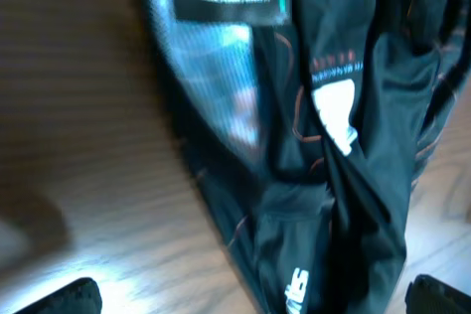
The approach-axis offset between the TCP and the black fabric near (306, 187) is 8 centimeters.
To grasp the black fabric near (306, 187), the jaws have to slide right.
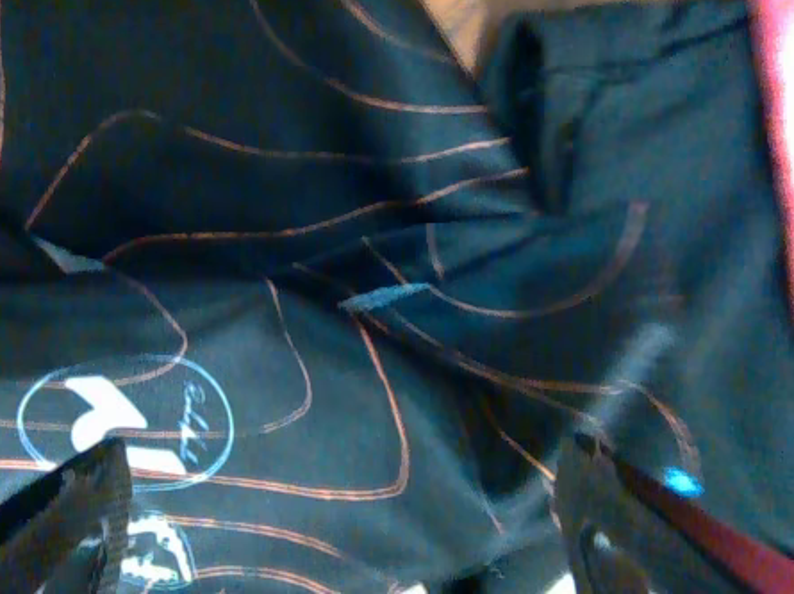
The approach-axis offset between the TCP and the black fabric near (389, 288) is 5 centimeters.
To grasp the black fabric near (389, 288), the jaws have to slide right.
